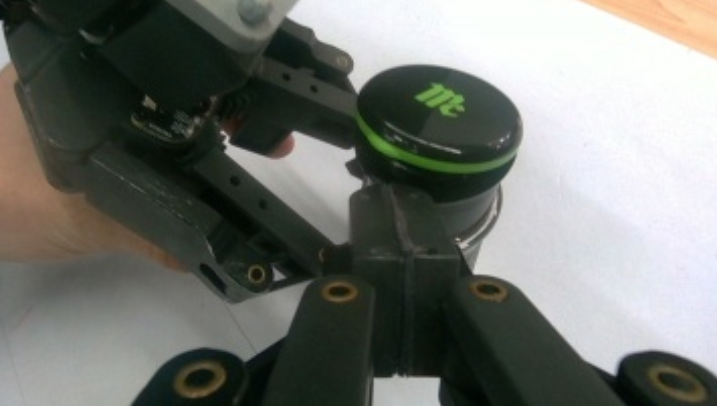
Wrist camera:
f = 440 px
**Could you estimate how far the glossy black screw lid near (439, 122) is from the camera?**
Depth: 10.3 cm.

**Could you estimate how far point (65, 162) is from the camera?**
Depth: 9.8 cm.

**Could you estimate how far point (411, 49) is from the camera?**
Depth: 28.7 cm.

